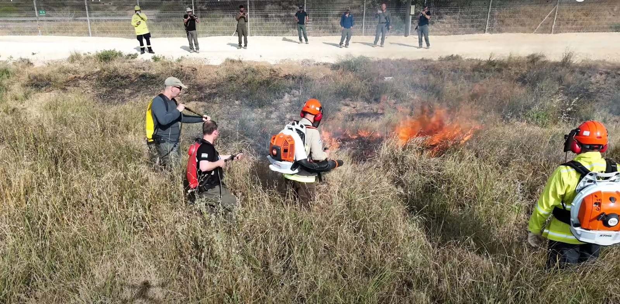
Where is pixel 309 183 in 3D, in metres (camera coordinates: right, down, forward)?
(-0.01, 0.33, 4.14)

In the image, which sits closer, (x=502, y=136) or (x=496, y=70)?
(x=502, y=136)

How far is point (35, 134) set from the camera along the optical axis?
18.9 feet

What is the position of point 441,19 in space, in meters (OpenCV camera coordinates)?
(5.62, -5.65, 17.03)

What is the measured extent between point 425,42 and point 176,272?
14.9 metres

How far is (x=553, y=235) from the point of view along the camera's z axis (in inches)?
118

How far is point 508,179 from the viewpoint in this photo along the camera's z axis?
5.09 m

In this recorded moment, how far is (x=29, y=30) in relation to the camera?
1820 cm

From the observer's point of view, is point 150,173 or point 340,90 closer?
point 150,173

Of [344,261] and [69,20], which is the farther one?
[69,20]

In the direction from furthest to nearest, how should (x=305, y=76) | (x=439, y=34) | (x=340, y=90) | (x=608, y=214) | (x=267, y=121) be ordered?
(x=439, y=34) > (x=305, y=76) > (x=340, y=90) > (x=267, y=121) > (x=608, y=214)

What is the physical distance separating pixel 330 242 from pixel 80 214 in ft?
8.23

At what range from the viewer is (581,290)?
3.06 metres

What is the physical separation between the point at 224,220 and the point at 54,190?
2.01 meters

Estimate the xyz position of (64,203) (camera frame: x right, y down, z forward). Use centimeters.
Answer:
(-258, 54, 419)

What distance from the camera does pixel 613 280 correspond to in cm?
318

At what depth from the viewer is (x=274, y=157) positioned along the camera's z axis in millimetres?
3928

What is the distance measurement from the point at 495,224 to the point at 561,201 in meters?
1.44

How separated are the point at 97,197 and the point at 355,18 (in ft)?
49.4

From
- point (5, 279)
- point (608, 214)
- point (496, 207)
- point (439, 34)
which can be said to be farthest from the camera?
point (439, 34)

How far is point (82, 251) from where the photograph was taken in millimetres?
3553

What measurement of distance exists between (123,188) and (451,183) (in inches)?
152

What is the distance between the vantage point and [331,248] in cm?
371
